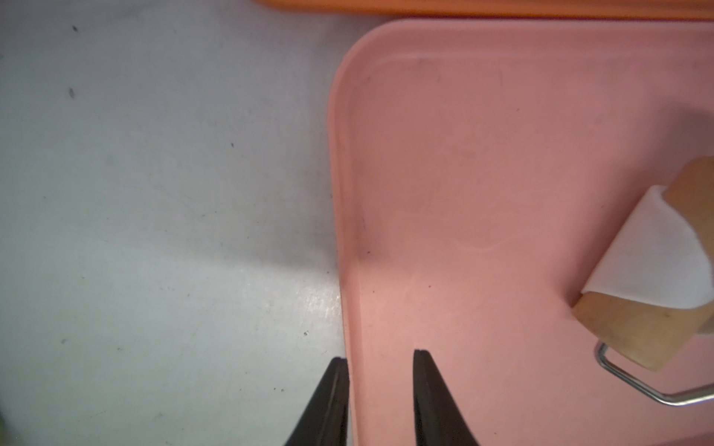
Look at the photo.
- need to line the fingers up with the pink tray at [507, 132], which way, left or right?
- right
- gripper pushed 10 centimetres where it points... still short of the pink tray at [507, 132]? True or false?
- false
